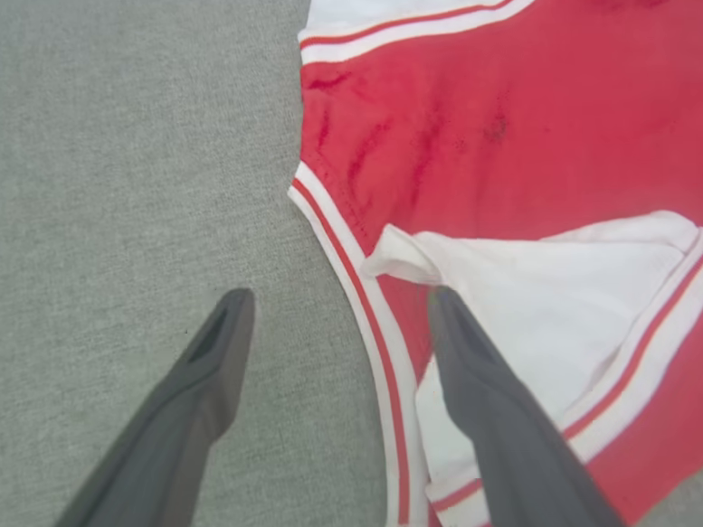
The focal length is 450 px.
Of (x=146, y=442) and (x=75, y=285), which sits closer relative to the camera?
(x=146, y=442)

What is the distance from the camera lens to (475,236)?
7.65 inches

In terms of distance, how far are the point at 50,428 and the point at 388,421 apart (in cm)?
13.2

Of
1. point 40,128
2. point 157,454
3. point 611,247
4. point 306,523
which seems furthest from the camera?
point 40,128

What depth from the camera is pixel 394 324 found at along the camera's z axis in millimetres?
183

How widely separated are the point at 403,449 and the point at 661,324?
11.8 centimetres

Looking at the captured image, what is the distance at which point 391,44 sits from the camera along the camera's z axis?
229 millimetres

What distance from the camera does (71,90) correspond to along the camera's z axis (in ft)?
0.755

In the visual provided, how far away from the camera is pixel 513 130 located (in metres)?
0.220

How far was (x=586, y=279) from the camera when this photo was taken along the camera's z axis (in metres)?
0.184

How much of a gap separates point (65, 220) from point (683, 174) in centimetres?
29.8

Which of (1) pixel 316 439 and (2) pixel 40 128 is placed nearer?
(1) pixel 316 439

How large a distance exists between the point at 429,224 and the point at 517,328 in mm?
58

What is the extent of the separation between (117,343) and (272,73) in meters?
0.154

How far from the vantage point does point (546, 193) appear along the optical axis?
20.8cm

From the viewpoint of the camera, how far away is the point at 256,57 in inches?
9.41

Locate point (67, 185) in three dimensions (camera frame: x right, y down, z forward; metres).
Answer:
(-0.133, -0.037, 0.207)

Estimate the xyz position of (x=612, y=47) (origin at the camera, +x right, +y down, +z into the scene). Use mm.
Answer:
(149, -124, 246)

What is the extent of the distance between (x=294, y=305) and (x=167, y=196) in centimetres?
8.0

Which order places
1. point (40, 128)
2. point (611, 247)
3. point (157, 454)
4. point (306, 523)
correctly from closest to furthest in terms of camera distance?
point (157, 454)
point (306, 523)
point (611, 247)
point (40, 128)

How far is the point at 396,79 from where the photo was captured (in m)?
0.221

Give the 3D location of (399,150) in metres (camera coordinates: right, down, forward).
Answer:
(0.023, -0.053, 0.205)

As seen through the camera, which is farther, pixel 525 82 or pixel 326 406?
pixel 525 82
